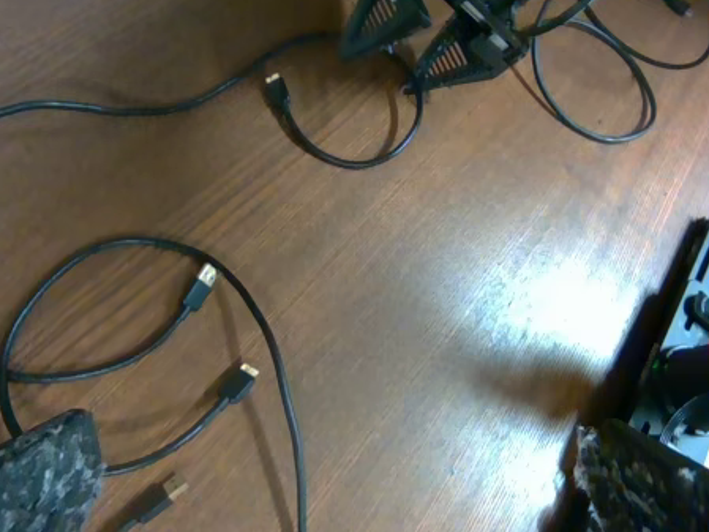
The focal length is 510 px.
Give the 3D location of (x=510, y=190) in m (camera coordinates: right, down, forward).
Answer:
(0.141, -0.068, 0.461)

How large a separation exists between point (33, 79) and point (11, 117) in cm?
3.5

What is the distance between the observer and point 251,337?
1.156 ft

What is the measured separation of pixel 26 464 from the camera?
0.238ft

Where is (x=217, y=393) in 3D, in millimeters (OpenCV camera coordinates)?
(-89, 83, 334)

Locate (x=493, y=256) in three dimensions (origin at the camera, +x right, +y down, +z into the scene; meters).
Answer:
(0.117, -0.008, 0.432)

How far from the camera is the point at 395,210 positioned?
41.9cm

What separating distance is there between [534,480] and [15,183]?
1.380ft

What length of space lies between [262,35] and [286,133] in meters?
0.10

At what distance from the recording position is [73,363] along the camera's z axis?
316 millimetres

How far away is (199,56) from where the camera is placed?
414 millimetres

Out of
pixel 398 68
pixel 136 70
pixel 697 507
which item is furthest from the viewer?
pixel 398 68

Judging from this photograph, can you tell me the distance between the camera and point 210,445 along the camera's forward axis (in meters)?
0.32

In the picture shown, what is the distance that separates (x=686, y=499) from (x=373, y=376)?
0.30 metres

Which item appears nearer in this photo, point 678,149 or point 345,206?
point 345,206

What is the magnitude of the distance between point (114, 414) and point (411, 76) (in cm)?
36.6

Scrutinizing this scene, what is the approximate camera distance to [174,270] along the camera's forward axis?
1.156ft

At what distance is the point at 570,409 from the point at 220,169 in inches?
13.04

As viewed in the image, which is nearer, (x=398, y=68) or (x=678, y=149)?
(x=398, y=68)

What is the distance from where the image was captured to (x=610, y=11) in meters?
0.59

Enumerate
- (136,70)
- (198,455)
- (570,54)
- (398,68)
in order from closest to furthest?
(198,455)
(136,70)
(398,68)
(570,54)

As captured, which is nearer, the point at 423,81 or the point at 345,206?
the point at 345,206

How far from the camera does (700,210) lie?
1.725 feet
